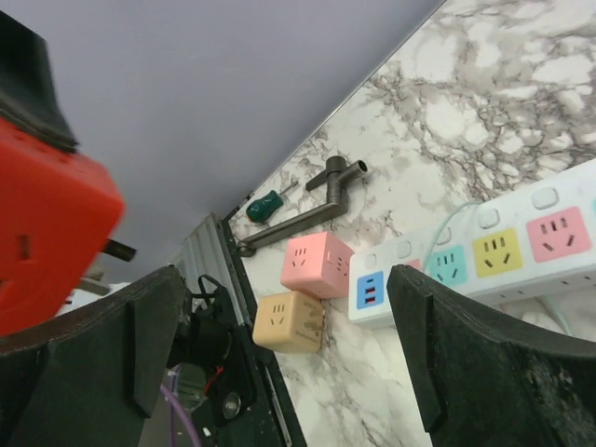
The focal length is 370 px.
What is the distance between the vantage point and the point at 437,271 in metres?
0.31

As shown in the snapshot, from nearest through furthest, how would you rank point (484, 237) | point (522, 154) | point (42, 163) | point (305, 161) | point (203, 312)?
point (42, 163), point (484, 237), point (522, 154), point (203, 312), point (305, 161)

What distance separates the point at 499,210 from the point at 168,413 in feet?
1.65

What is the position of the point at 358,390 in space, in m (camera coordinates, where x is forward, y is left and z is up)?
(0.361, -0.058, -0.164)

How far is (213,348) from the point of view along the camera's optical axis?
47.5 centimetres

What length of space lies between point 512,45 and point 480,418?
0.51m

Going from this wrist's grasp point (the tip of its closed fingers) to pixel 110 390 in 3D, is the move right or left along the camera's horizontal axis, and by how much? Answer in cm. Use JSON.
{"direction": "left", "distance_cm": 4.2}

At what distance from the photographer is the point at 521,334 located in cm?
7.6

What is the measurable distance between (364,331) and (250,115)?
42.4 centimetres

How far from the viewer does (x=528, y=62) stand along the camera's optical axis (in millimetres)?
417

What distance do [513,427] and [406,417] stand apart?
0.29 meters

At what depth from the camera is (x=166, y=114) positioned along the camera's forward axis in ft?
1.93

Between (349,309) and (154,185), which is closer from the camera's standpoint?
(349,309)

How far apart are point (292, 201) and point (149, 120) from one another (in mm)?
266

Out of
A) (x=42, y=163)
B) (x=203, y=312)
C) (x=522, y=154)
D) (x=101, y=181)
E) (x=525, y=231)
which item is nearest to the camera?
(x=42, y=163)

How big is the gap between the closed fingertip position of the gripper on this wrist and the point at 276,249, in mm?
400

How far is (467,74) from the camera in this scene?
0.47m

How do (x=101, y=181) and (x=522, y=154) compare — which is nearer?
(x=101, y=181)

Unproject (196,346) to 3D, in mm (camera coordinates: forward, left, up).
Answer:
(458, 131, -153)

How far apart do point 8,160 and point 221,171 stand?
597 mm

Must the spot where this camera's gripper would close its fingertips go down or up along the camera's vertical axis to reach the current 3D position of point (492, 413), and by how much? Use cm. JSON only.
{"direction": "down", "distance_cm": 1.8}

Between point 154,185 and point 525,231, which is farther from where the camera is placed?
point 154,185

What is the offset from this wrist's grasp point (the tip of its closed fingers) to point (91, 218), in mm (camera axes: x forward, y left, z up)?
(-44, 54, 22)

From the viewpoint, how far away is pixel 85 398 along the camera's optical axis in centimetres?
8.1

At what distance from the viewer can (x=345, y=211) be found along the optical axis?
19.18 inches

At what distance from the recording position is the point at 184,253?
0.71 m

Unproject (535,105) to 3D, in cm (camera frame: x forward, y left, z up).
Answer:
(38.5, -25.1, 12.8)
